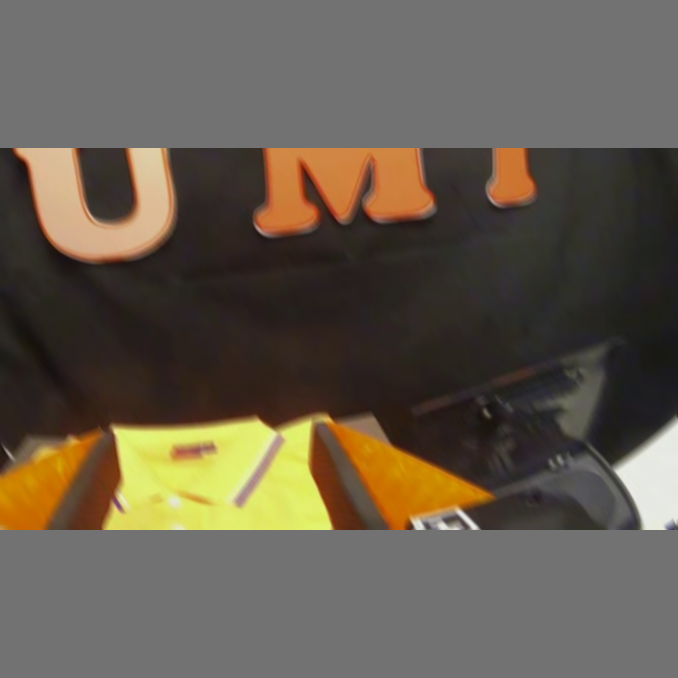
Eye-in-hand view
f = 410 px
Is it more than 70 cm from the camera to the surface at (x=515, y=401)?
No

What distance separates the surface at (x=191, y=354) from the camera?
80.7 cm.

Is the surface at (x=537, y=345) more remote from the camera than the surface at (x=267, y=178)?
Yes

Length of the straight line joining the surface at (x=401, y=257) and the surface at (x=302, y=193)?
Somewhere around 26.3 cm.

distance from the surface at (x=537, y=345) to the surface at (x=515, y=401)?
roughly 69.1 cm

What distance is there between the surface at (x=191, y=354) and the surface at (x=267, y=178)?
That's roughly 43.3 cm.

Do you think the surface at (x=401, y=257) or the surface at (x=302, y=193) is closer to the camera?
That would be the surface at (x=302, y=193).

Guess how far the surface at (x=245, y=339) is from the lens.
The depth is 82.2 cm.

